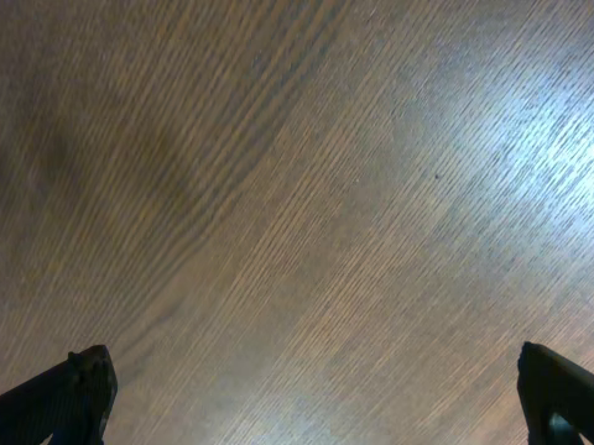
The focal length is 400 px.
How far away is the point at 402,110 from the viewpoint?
197mm

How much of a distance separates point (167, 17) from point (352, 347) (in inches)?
8.03

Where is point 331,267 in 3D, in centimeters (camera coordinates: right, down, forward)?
(1.9, 2.5, 22.7)

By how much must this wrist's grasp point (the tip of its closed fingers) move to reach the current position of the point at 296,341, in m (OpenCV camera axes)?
(-0.002, 0.038, 0.149)

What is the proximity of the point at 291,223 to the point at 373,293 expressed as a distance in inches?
2.56

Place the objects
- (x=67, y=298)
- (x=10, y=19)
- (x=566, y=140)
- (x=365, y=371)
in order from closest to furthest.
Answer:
(x=10, y=19)
(x=566, y=140)
(x=67, y=298)
(x=365, y=371)

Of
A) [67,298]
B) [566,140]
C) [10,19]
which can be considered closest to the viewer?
[10,19]

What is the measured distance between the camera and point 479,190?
21.3cm

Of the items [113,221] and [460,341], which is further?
[460,341]

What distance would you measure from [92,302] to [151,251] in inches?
1.93

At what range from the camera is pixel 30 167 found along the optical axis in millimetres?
203

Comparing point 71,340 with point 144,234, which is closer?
point 144,234

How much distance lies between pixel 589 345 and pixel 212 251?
24.5cm

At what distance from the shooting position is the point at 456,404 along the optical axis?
10.49 inches

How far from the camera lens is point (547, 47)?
0.188 m

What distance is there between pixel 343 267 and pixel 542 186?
11.7 centimetres

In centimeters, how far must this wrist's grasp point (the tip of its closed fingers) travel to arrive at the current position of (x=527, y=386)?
4.9

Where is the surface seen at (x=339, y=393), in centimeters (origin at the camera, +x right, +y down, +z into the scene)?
(2.8, 11.1, 26.0)

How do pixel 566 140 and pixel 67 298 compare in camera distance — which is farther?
pixel 67 298

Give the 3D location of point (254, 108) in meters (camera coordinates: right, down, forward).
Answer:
(-0.021, -0.056, 0.195)

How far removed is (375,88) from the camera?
19.3 cm

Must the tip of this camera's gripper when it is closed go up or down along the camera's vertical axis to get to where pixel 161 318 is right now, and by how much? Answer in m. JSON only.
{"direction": "down", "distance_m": 0.021}

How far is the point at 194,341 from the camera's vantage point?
24.2 centimetres

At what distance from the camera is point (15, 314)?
23.2cm

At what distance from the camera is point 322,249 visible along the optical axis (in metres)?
0.222

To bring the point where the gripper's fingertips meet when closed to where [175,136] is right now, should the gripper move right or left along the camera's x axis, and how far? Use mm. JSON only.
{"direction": "left", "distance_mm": 62}

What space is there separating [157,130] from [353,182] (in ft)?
0.332
